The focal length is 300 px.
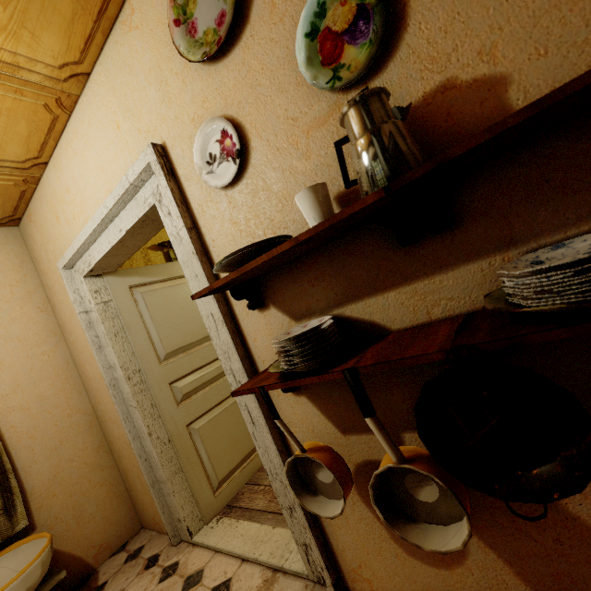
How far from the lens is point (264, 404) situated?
4.58 ft

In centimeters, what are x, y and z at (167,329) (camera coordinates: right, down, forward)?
(-109, 29, 251)

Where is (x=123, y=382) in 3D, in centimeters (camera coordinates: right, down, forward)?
(-128, 65, 220)

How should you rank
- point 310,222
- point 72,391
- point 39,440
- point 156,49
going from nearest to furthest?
point 310,222 < point 156,49 < point 39,440 < point 72,391

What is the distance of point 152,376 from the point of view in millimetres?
2297

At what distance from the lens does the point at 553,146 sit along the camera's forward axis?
0.70 meters

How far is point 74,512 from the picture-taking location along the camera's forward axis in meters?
2.35

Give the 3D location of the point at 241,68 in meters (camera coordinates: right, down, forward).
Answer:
(-0.20, -0.85, 1.10)

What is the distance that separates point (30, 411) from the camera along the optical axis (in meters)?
2.34

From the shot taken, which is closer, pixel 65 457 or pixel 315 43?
pixel 315 43

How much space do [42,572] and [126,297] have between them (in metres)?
1.74

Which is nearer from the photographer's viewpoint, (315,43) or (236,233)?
(315,43)

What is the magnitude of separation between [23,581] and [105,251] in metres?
1.90

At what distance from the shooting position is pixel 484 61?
28.9 inches

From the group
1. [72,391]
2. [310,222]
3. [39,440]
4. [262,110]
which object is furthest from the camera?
[72,391]

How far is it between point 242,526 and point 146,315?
1730mm

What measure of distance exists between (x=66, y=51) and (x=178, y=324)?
1857 millimetres

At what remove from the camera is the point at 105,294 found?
2.25m

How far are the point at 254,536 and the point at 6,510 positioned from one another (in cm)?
172

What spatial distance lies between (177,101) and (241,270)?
93cm

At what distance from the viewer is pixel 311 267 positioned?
1128 mm

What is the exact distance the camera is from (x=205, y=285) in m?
1.39

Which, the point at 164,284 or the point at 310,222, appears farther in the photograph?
the point at 164,284
